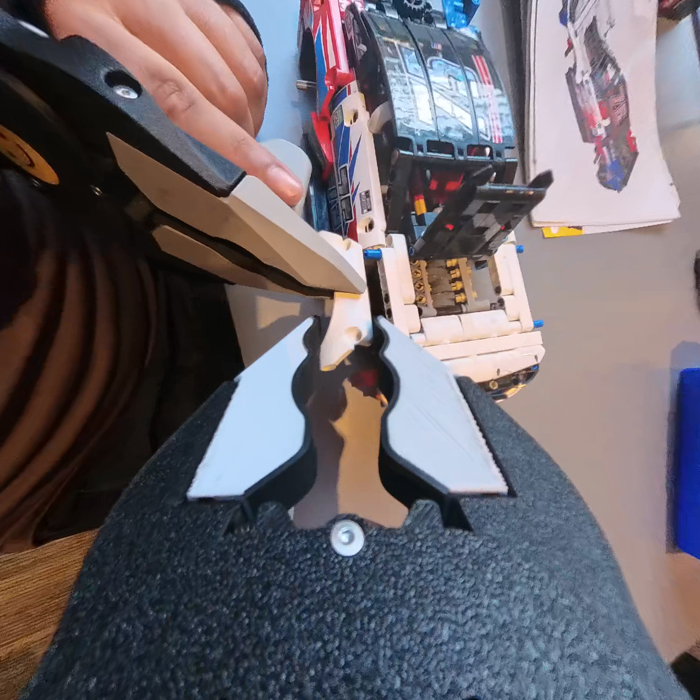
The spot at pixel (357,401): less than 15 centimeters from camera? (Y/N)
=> N
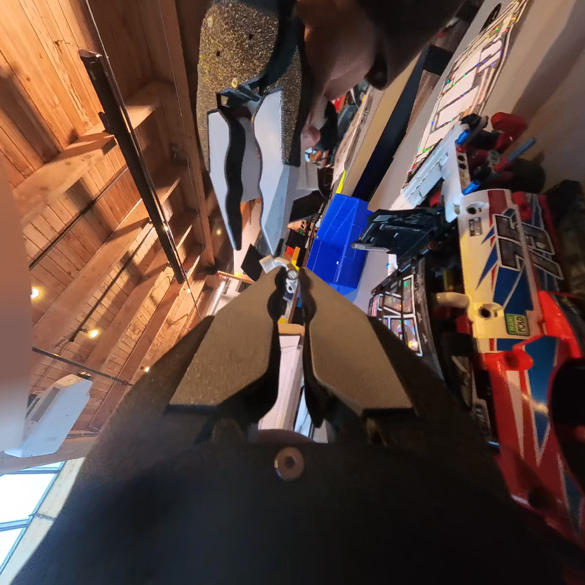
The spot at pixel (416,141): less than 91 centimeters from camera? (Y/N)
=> Y
